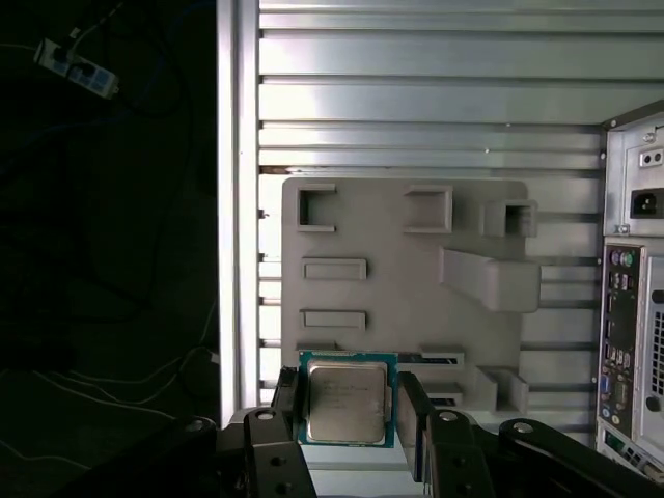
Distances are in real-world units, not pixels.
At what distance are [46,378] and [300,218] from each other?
4.318 feet

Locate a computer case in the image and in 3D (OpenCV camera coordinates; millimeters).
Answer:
(633,312), at (242, 45, 324)

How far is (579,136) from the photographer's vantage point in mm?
362

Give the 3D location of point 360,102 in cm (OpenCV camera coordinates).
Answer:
(2.7, -13.7, 36.4)

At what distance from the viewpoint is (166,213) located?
119.3 cm

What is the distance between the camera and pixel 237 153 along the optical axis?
36.9 cm

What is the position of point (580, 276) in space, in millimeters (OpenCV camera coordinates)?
(228, 18, 372)

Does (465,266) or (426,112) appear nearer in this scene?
(465,266)

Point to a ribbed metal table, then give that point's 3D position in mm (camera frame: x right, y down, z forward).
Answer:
(415,104), at (76, -135, 363)

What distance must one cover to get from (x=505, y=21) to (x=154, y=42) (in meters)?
1.109

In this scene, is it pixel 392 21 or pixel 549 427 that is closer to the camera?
pixel 549 427

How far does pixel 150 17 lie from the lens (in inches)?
45.31

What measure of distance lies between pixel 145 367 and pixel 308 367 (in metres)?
1.249

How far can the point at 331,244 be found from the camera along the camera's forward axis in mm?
367

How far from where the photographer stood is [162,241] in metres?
1.201

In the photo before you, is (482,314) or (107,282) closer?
(482,314)

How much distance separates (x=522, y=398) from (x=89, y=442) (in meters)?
1.377

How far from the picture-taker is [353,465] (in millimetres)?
390

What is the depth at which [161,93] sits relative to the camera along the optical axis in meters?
1.165

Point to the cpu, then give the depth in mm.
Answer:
(348, 398), 154 mm
